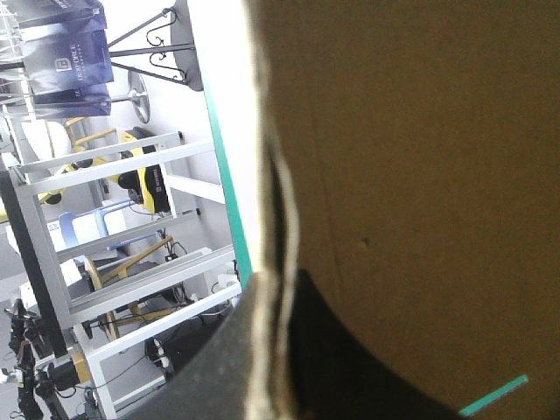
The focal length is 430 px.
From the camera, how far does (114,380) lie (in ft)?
10.684

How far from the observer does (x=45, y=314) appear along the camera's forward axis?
2.907 metres

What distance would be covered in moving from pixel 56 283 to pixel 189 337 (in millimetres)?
1073

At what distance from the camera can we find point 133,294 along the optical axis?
10.576 ft

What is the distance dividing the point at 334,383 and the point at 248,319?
2.7 centimetres

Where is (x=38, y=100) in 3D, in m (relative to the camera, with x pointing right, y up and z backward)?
(-1.980, 0.738, -3.647)

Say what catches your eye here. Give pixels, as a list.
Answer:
- board (420, 175)

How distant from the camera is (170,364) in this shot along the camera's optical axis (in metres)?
3.334

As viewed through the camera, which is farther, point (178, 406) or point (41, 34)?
point (41, 34)

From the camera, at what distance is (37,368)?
2.877 m

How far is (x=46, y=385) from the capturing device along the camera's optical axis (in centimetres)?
282.1

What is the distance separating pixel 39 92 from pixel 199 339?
2.434m

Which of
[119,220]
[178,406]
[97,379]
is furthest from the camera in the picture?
[119,220]

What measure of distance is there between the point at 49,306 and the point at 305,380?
3.317m

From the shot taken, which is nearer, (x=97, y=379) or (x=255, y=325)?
(x=255, y=325)

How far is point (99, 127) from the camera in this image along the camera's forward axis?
4.302 m

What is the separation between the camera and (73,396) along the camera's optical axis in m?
2.959

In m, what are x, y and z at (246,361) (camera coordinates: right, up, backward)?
(-0.005, -0.030, -0.075)
